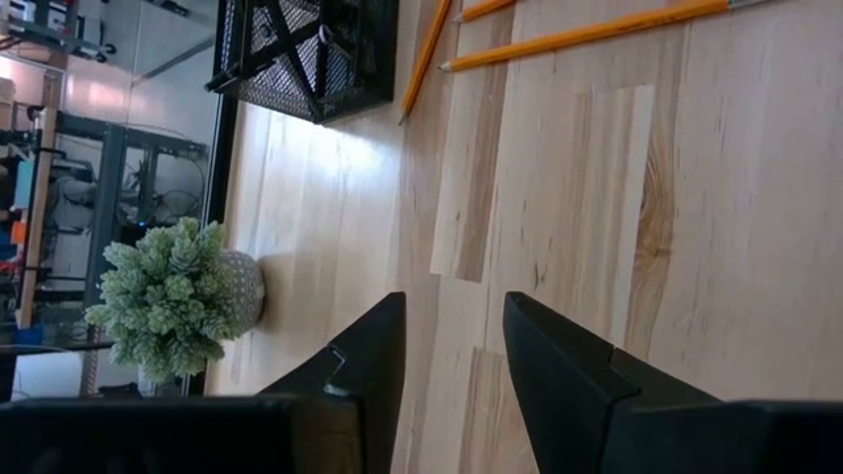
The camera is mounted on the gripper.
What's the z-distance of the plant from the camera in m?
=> 0.356 meters
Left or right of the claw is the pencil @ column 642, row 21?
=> right
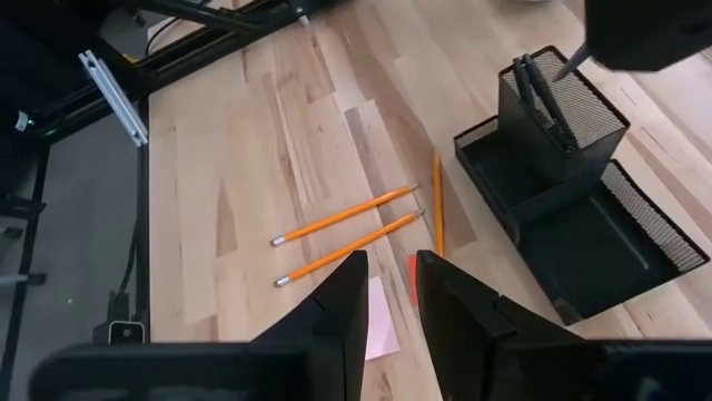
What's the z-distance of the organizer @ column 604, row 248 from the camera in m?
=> 0.329 meters
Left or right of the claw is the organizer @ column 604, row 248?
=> right
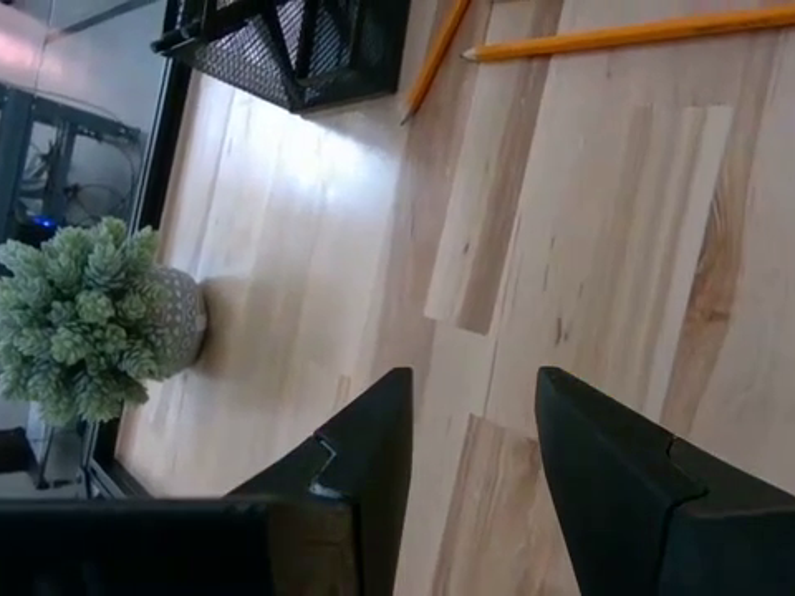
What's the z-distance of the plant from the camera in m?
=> 0.342 meters
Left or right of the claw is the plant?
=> left
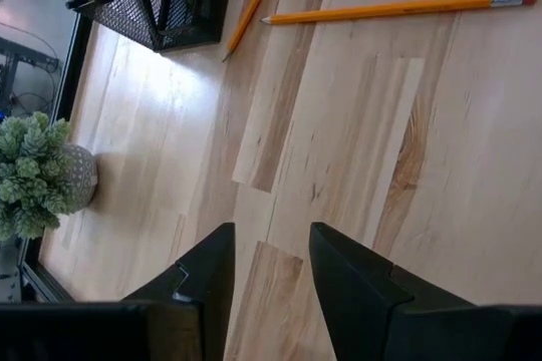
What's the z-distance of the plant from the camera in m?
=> 0.335 meters
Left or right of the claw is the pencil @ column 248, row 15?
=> left
